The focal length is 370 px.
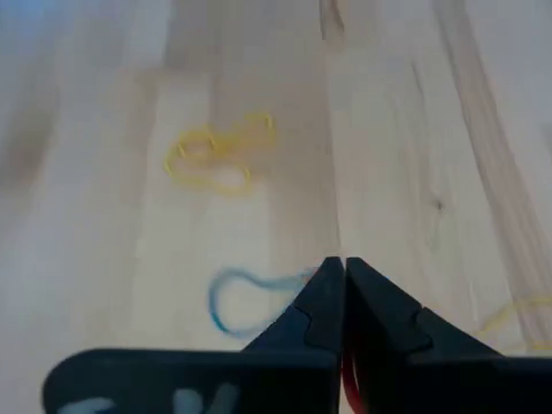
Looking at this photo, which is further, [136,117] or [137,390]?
[136,117]

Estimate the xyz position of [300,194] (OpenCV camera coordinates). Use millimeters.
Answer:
(17, -8, 253)

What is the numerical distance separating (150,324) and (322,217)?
0.128 meters

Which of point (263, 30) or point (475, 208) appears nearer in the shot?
point (475, 208)

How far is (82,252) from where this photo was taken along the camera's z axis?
10.50 inches

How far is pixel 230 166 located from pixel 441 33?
196 mm

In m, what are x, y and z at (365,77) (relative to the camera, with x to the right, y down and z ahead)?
(0.069, -0.100, 0.284)

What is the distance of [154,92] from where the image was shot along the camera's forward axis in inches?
12.54

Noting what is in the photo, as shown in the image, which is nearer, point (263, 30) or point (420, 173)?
point (420, 173)

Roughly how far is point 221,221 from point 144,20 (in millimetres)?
232

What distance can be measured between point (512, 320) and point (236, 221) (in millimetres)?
175

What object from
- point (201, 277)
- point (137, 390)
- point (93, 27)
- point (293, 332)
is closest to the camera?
point (137, 390)

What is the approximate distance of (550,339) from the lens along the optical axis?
18.9 cm

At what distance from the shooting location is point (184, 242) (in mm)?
255

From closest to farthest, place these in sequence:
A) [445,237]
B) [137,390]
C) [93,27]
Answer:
[137,390], [445,237], [93,27]

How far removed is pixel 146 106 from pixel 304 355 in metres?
0.314

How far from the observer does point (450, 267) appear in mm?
214

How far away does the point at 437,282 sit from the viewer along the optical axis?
212 mm

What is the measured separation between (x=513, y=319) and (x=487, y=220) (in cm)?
5.9

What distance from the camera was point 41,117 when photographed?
33.1 centimetres

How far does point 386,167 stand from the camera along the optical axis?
0.249 meters

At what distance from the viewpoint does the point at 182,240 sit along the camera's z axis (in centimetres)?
25.5

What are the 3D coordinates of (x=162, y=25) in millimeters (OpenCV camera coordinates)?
(-105, -168, 352)
